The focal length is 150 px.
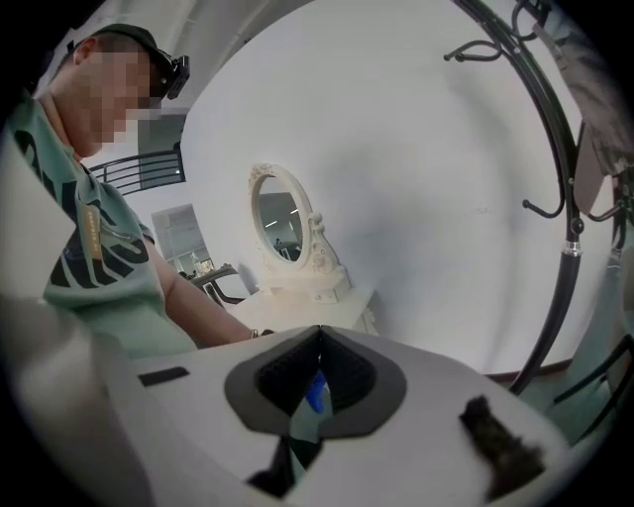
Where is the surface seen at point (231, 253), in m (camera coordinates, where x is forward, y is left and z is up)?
(1.621, 1.047, 0.004)

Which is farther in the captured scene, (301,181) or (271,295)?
(271,295)

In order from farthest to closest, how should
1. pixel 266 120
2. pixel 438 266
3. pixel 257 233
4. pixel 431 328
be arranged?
1. pixel 257 233
2. pixel 266 120
3. pixel 431 328
4. pixel 438 266

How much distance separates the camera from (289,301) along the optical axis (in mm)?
869

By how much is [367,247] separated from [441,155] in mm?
470

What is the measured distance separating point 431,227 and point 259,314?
97.3 cm

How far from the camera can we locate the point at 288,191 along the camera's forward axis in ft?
2.623

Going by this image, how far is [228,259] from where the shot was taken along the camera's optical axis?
5.764 feet

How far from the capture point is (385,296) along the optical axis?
0.688m

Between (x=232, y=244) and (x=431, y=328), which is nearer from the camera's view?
(x=431, y=328)

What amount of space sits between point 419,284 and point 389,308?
20.1 centimetres

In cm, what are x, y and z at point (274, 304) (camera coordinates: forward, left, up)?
(89.3, 28.3, -32.2)

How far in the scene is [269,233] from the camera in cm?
107.0

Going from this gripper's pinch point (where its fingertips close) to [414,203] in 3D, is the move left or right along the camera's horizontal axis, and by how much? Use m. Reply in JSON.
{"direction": "right", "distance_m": 0.364}

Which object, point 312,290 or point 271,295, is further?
point 271,295

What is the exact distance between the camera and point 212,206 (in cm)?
160.0

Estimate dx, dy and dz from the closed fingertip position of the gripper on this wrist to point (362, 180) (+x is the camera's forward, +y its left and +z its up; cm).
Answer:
(47.4, -18.3, 35.8)

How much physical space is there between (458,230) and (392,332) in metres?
0.606

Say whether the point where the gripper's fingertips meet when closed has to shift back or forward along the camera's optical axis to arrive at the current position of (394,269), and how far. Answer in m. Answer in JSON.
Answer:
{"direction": "forward", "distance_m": 0.517}

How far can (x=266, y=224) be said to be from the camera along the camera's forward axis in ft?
3.461

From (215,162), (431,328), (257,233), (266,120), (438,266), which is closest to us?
(438,266)

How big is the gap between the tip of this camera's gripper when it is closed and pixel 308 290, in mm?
644

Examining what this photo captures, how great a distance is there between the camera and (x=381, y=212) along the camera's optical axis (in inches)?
22.82

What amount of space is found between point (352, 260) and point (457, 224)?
480 mm

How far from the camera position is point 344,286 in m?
0.739

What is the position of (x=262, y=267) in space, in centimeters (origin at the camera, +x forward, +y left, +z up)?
(120.5, 48.5, -12.2)

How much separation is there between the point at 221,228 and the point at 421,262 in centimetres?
194.1
